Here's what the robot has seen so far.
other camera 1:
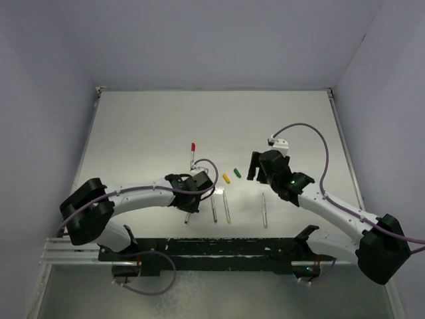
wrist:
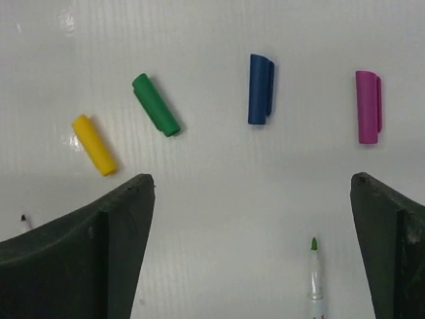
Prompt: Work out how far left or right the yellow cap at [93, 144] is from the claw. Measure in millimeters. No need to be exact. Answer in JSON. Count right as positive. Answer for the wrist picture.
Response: {"right_mm": -103}

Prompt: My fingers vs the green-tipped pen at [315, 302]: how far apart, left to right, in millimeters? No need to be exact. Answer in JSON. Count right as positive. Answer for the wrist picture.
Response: {"right_mm": 38}

